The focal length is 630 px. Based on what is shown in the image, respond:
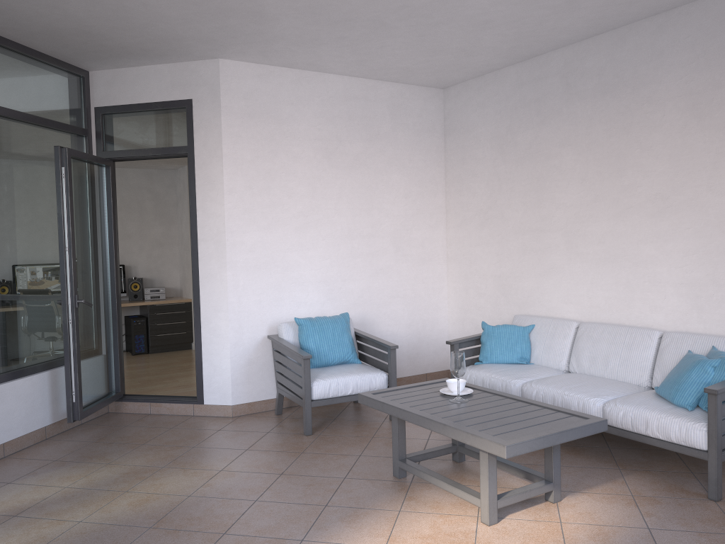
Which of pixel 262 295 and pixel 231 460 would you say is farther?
pixel 262 295

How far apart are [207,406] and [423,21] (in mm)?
3412

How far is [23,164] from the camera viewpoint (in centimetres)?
458

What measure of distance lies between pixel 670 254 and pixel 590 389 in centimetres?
110

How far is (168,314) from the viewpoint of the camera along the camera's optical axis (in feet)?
29.7

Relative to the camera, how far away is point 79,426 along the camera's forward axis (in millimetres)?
5012

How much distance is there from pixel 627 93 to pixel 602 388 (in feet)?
6.92

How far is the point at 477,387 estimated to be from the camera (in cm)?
394

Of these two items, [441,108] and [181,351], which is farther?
[181,351]

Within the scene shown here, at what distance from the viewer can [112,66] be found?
5.17m

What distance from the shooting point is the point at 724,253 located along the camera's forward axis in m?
3.97

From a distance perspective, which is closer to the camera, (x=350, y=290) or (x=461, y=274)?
(x=350, y=290)

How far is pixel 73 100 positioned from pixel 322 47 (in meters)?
2.10

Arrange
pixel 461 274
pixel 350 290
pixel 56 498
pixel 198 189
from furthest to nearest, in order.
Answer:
pixel 461 274 → pixel 350 290 → pixel 198 189 → pixel 56 498

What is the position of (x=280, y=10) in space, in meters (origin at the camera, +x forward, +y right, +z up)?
(4.04, -0.53, 1.68)

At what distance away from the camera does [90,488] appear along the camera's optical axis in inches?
145

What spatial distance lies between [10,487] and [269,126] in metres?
3.21

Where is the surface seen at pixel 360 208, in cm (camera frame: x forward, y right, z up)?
(575, -2, 58)

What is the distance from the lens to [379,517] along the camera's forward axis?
3194 millimetres

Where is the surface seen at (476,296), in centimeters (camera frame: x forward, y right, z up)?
(595, 108, -23)

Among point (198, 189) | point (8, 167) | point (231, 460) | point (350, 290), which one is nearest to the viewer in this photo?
point (231, 460)

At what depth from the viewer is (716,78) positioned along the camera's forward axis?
3972 millimetres

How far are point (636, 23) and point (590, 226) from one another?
4.81 ft
